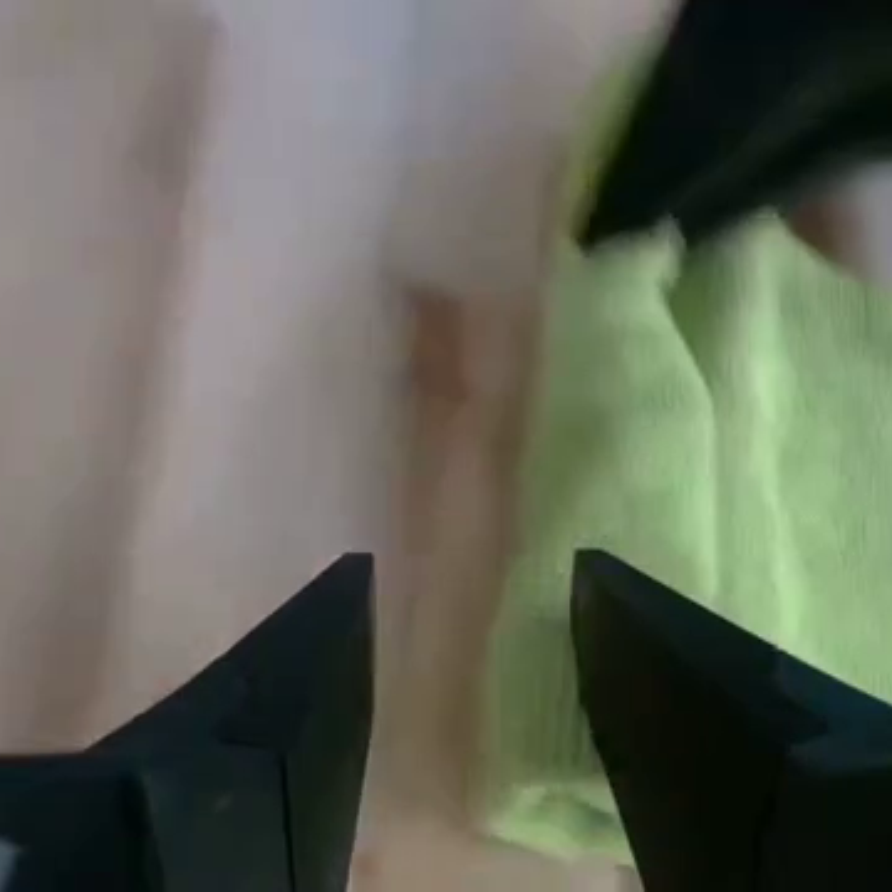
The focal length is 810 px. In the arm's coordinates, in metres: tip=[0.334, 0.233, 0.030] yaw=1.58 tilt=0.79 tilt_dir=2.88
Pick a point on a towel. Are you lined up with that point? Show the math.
Towel: at (841, 496)
Going straight down, the gripper lands at: (398, 633)
Offset right in the image ≈ 0.101 m
Offset up in the image ≈ 0.034 m
Image right, in the arm's axes = (cos(yaw), sin(yaw)) = (cos(1.58), sin(1.58)) = (-0.009, 1.000)
Image up, in the arm's axes = (-sin(yaw), cos(yaw)) = (-1.000, -0.009)
Move = offset right × image right + offset up × image up = 0.101 × (-0.009, 1.000) + 0.034 × (-1.000, -0.009) = (-0.035, 0.101) m
Target = tip + move = (0.334, 0.233) + (-0.035, 0.101) = (0.299, 0.334) m
Length of the move = √((-0.035)² + 0.101²) = 0.107 m
Lined up (within 0.02 m)? 0.107 ≥ 0.02, so no
